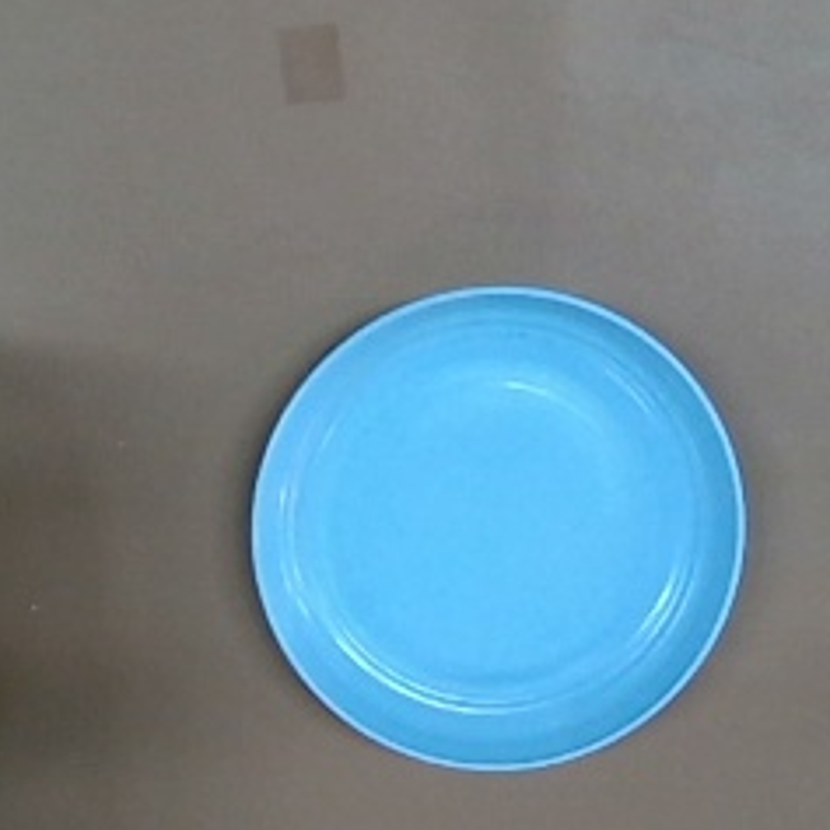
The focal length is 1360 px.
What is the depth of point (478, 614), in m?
0.563
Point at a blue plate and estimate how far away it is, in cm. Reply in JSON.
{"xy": [499, 495], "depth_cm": 55.7}
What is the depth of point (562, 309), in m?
0.535
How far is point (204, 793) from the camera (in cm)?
57.8
